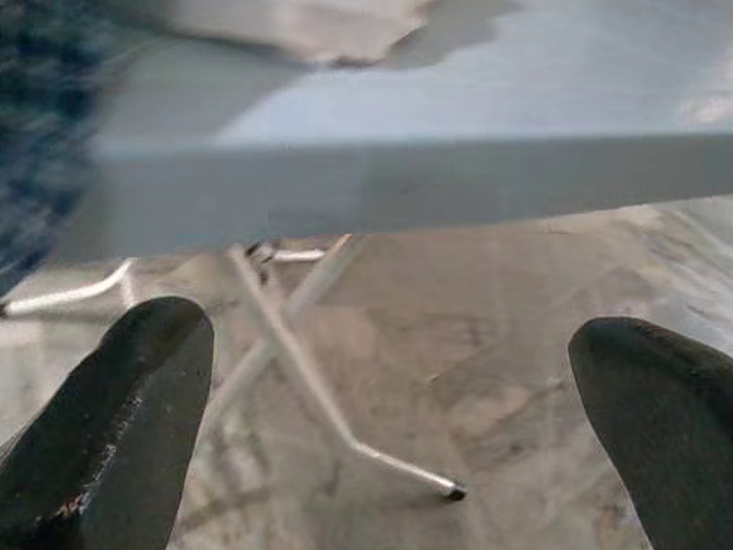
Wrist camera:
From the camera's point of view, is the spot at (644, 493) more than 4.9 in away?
No

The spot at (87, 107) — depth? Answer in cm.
Around 15.1 cm

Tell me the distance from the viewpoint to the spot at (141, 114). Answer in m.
Around 0.154 m

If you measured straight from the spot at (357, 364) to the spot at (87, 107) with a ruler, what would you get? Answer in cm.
Around 94.0 cm

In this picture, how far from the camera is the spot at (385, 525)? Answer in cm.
Around 86.6 cm

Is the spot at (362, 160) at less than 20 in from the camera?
Yes

